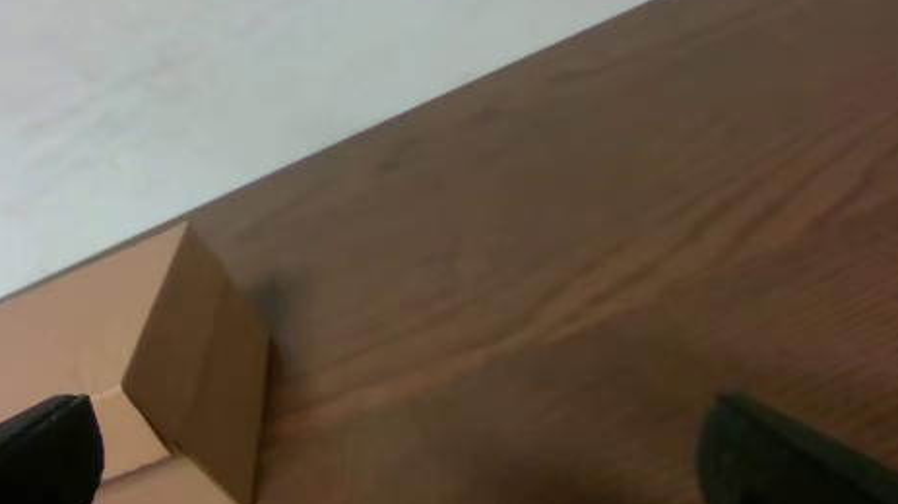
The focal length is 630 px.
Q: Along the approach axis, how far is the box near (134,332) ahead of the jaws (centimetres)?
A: 16.4 cm
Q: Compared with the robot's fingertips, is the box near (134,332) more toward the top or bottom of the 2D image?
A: Top
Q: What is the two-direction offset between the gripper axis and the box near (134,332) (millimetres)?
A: Left 119 mm and down 98 mm
